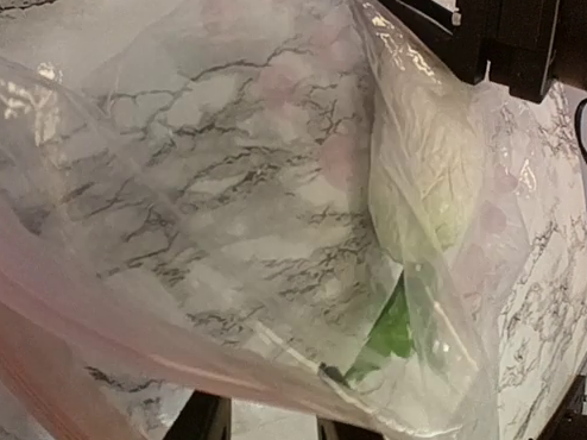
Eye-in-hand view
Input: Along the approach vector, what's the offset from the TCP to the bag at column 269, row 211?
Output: 7.3 cm or so.
